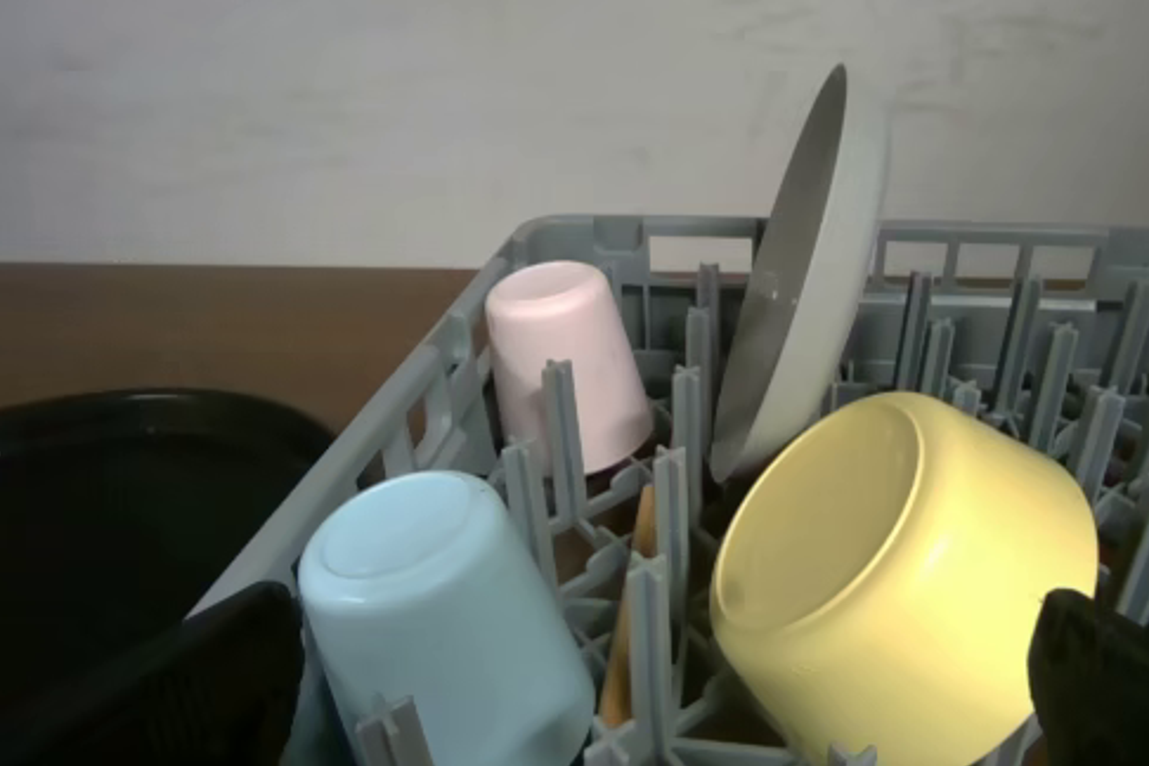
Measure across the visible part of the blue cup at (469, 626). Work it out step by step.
Actual size ≈ 6.2 cm
Edge pixels: (330, 678), (554, 595)
Apparent size = √((554 - 330)² + (678 - 595)²) = 239 px
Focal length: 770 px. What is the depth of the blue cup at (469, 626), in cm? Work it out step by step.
Depth = focal length × actual size / apparent size = 770 × 6.2 / 239 = 20.0 cm
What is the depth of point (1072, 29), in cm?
52.3
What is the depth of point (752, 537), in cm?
24.4
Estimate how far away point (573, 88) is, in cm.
58.1
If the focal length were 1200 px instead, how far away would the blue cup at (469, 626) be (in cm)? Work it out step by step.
Depth = focal length × actual size / apparent size = 1200 × 6.2 / 239 = 31.1 cm
